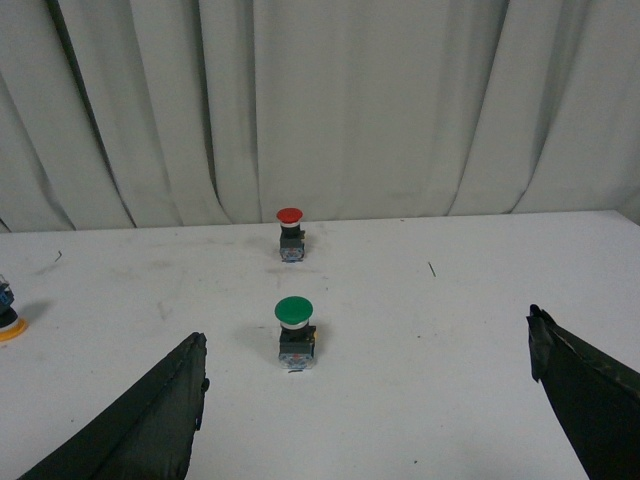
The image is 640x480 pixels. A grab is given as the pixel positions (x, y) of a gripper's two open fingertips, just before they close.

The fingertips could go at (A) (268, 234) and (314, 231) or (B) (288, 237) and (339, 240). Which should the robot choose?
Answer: A

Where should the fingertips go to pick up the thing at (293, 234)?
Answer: [[272, 232], [310, 230]]

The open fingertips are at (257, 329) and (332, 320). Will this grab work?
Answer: Yes

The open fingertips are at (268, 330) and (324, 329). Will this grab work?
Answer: Yes

